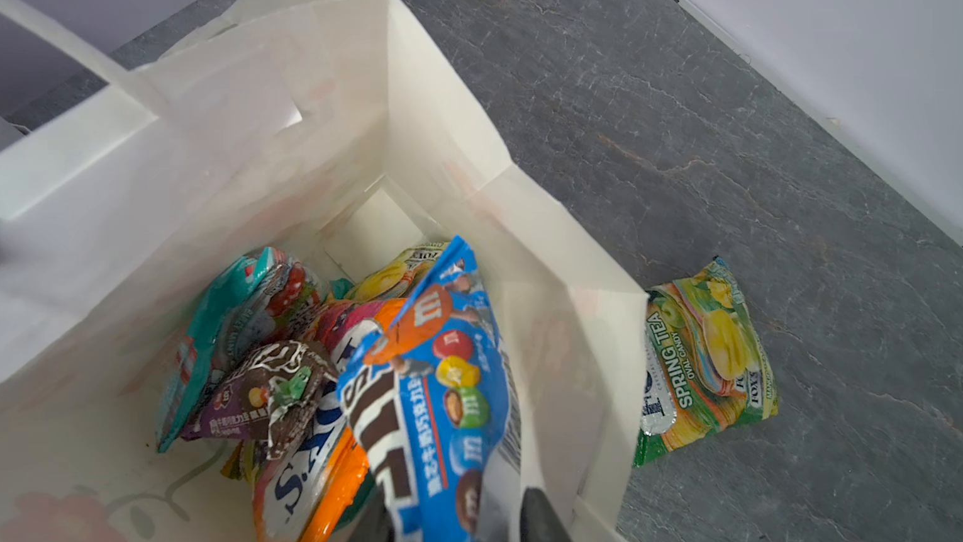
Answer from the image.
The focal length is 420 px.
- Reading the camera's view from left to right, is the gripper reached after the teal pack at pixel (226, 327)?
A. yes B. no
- A
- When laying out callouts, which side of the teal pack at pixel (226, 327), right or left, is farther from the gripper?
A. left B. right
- A
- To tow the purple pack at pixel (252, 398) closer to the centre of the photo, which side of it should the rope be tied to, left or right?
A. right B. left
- A
